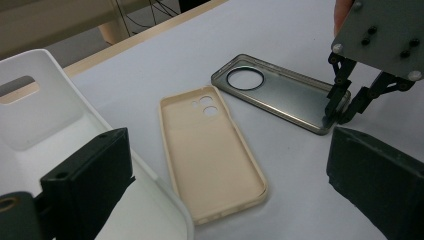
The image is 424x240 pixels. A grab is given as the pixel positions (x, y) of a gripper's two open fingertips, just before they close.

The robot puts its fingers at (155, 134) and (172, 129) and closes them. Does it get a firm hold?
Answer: No

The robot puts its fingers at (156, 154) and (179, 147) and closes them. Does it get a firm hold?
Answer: No

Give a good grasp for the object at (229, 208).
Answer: [[181, 90], [186, 104]]

